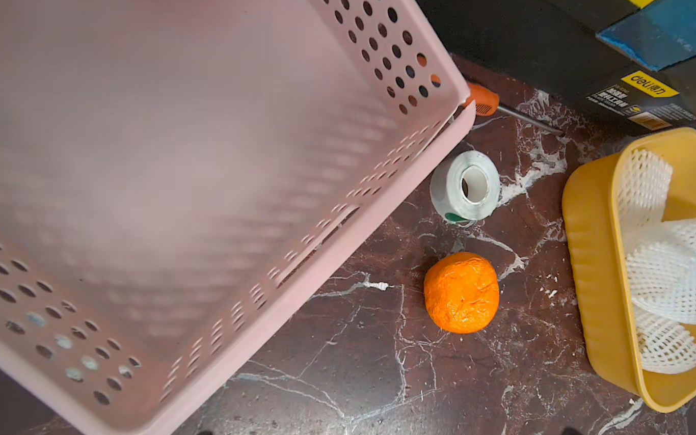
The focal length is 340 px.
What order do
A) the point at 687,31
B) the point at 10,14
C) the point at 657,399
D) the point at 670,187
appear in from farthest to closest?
the point at 670,187, the point at 657,399, the point at 10,14, the point at 687,31

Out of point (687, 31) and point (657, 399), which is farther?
point (657, 399)

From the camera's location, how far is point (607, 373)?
309 mm

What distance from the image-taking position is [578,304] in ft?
1.102

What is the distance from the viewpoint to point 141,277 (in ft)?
0.760

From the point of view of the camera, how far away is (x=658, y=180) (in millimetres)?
324

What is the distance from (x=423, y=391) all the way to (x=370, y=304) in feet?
0.292

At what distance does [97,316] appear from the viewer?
8.52 inches

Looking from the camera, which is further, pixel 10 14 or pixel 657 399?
pixel 657 399

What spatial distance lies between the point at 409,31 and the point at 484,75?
137 mm

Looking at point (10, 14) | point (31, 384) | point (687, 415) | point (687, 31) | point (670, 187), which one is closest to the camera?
point (31, 384)

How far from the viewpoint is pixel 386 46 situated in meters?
0.237

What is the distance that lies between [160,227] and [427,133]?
182 mm

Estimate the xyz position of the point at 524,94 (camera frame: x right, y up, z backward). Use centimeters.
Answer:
(17.4, 11.3, -33.0)

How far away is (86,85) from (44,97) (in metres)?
0.022

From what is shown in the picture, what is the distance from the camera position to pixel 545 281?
0.326m

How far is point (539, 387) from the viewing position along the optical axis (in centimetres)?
31.6

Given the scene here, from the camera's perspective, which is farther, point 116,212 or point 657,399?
point 657,399

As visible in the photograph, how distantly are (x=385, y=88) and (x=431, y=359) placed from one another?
213mm

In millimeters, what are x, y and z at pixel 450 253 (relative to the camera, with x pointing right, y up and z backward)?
(93, -31, -298)

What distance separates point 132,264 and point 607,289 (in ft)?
1.247

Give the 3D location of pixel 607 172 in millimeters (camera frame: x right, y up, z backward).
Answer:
(229, 37, -281)

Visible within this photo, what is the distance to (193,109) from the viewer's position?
0.811 ft
